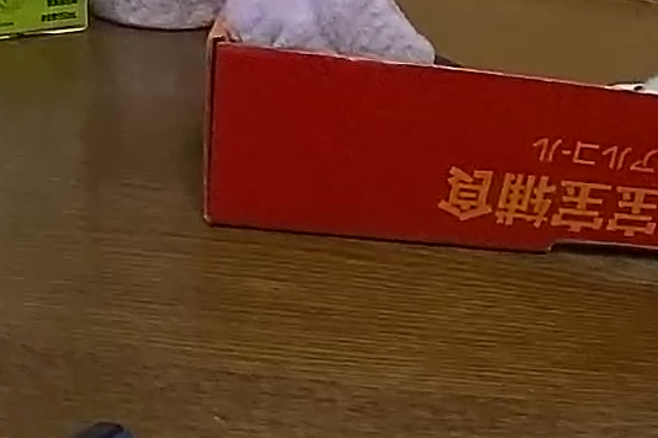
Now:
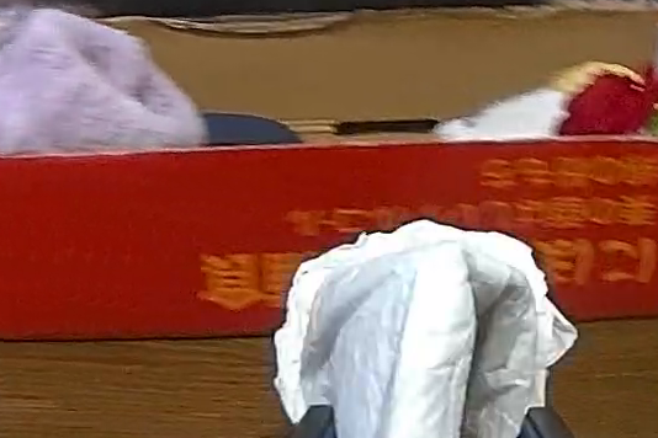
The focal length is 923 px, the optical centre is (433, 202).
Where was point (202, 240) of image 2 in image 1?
[455, 153]
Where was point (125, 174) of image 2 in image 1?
[397, 82]
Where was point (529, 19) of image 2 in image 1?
out of view
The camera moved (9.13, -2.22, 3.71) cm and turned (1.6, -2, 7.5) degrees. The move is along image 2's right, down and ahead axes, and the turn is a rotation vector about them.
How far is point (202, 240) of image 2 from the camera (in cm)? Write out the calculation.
Match in image 1: (455, 153)
Lens distortion: small
With the camera's turn undone = (455, 153) rotated by (-1.6, 2, -7.5) degrees = (482, 174)
Disparity in x = 482 - 202 = 280 px
Pixels from centre = 482 - 433 = 49 px
Depth = (focal length × move right - pixels from centre × move ahead) / disparity = (923 × 9.13 - 49 × 3.71) / 280 = (8426.99 - 181.79) / 280 = 8245.2 / 280 = 29.4 cm
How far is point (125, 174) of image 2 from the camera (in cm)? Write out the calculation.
Match in image 1: (397, 82)
Lens distortion: too large to triangulate
Depth ≈ 28.0 cm
